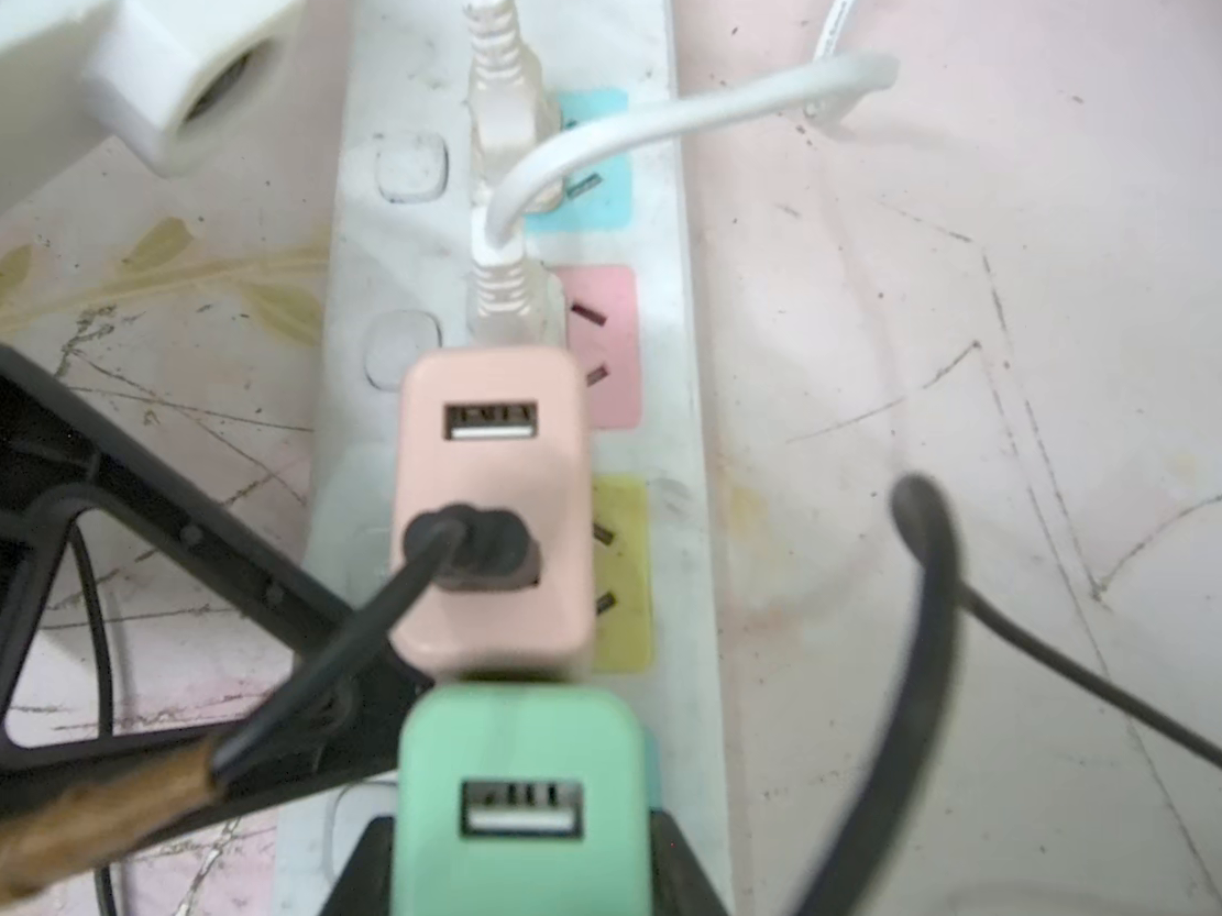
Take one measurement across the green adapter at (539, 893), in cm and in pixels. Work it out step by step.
Actual size ≈ 2.6 cm
Edge pixels: (393, 893), (650, 893)
Size in pixels = 650 - 393 = 257 px
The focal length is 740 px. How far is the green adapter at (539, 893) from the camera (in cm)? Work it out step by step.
Distance from the camera = focal length × actual size / size in pixels = 740 × 2.6 / 257 = 7.5 cm
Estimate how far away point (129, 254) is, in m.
0.20
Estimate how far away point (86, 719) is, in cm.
16.3
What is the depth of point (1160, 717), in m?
0.14
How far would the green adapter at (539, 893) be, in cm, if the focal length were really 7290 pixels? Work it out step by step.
Distance from the camera = focal length × actual size / size in pixels = 7290 × 2.6 / 257 = 73.8 cm
